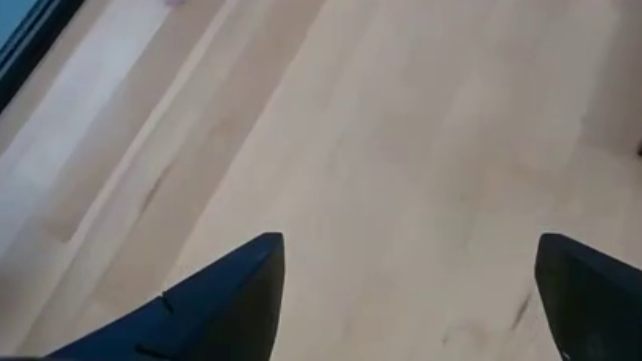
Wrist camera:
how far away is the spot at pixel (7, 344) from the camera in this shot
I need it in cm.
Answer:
Somewhere near 40 cm.
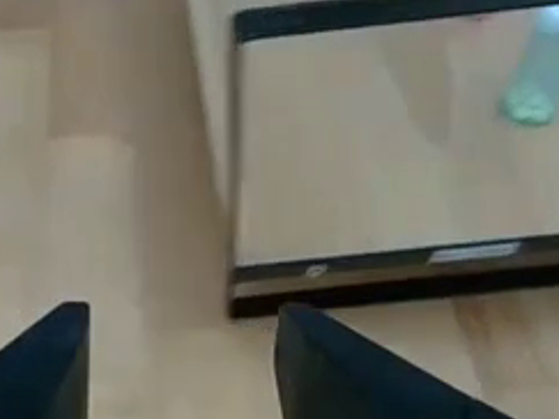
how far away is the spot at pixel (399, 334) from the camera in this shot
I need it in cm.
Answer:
Somewhere near 36 cm.
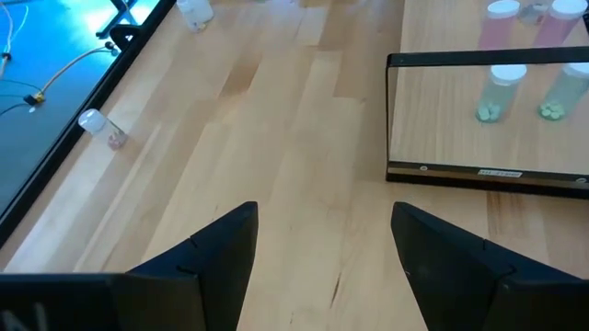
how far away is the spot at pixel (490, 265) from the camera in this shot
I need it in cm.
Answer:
Somewhere near 6 cm.
